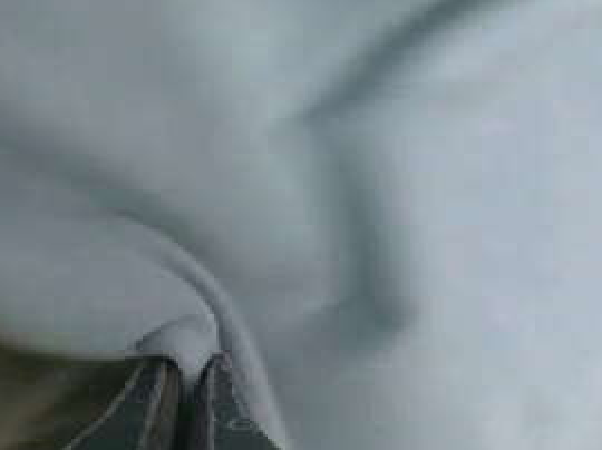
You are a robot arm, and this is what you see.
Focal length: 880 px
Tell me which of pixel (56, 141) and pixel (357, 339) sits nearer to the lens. pixel (56, 141)
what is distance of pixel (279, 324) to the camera 197 mm
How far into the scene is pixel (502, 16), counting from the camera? 216 mm
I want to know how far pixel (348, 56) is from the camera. 191 mm
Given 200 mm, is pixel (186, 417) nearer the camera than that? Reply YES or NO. YES
